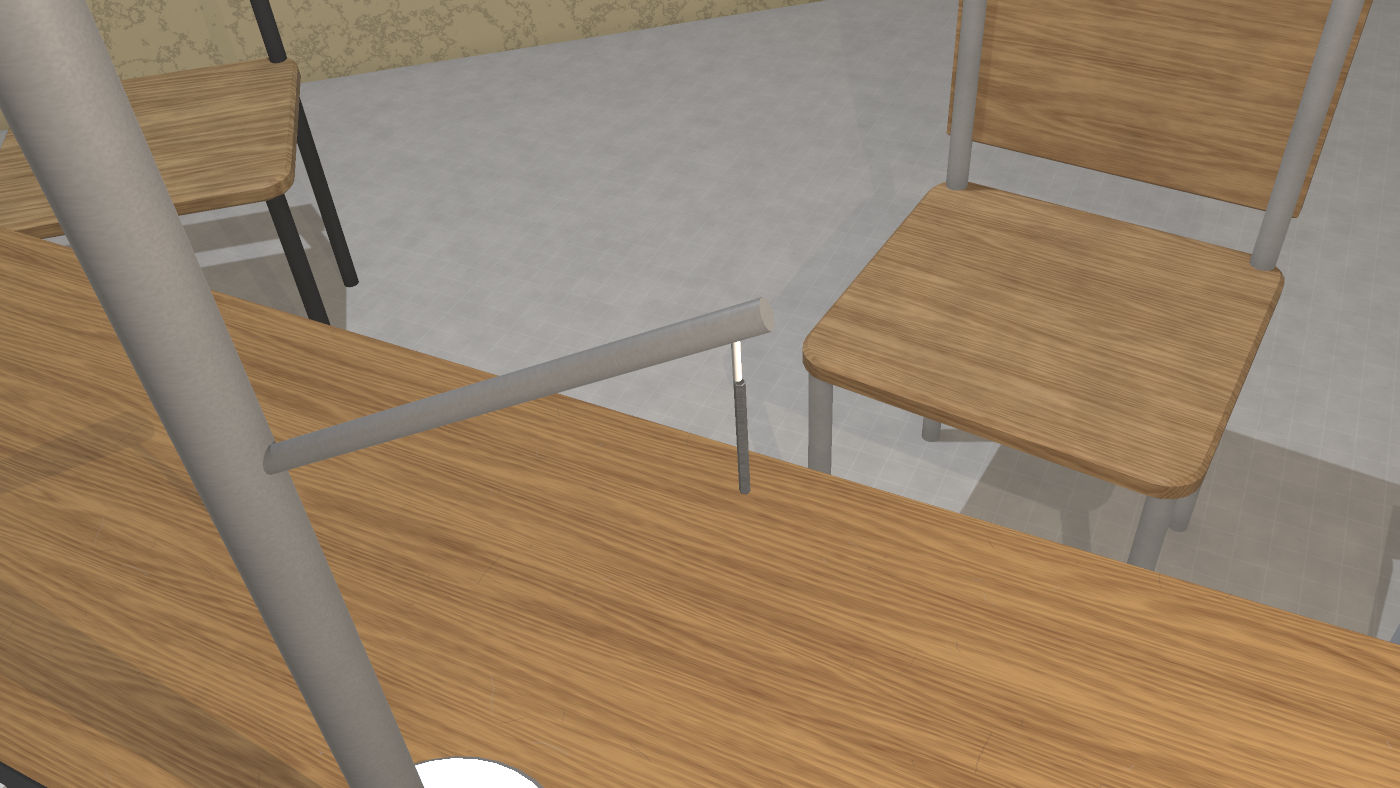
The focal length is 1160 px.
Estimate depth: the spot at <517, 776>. 22.6 inches from the camera.
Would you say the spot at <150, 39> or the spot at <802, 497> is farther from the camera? The spot at <150, 39> sits farther back.
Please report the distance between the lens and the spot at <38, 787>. 23.0 inches.
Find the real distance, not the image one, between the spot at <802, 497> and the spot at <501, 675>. It comes to 8.3 inches.
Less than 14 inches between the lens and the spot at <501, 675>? no
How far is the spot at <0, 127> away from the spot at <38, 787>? 105.9 inches
